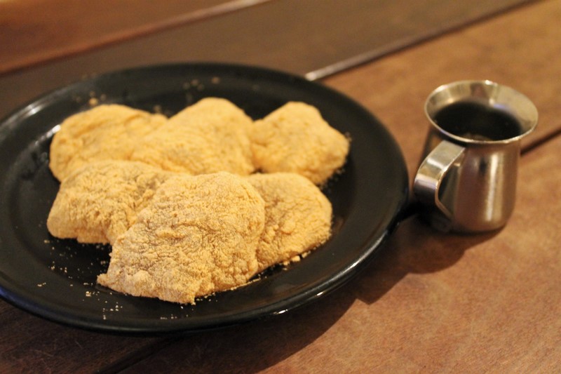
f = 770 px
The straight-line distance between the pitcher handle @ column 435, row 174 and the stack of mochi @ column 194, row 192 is 4 inches.
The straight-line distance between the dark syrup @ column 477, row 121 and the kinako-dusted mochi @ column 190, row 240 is 6 inches.
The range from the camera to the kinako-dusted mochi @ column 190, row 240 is 12 inches.
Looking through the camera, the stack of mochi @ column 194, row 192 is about 13 inches away.
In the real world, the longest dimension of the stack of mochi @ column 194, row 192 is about 5 inches.
